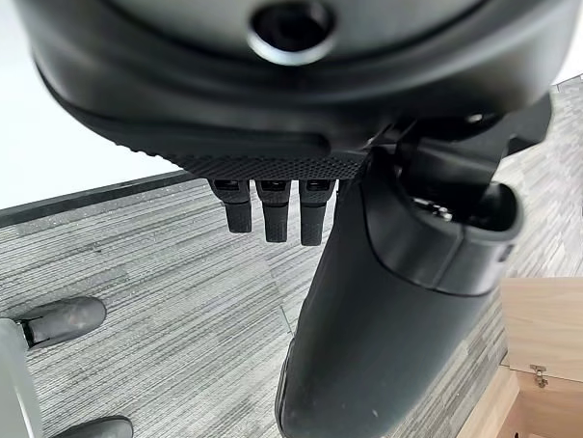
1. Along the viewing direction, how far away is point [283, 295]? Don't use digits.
Seven hundred thirty-two millimetres
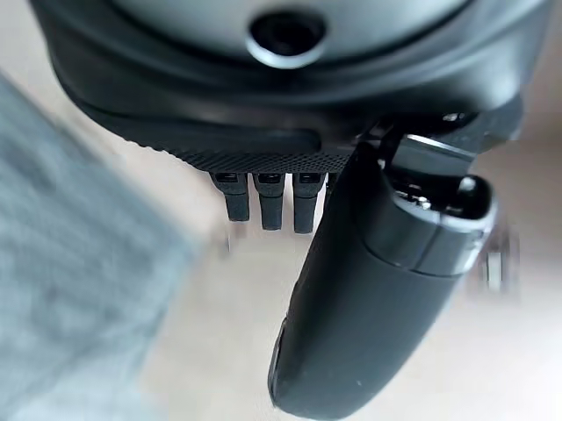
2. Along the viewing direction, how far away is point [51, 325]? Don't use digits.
Five hundred sixty-nine millimetres
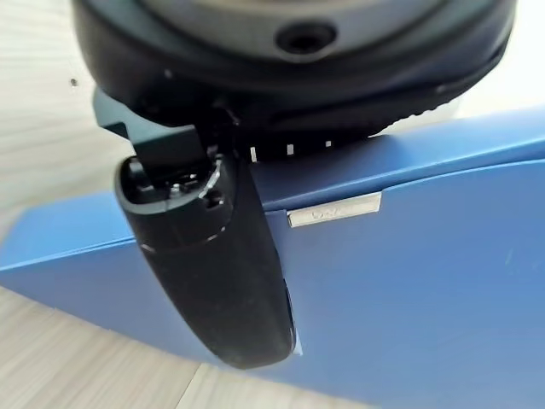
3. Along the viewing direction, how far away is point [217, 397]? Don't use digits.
Two hundred twenty-one millimetres
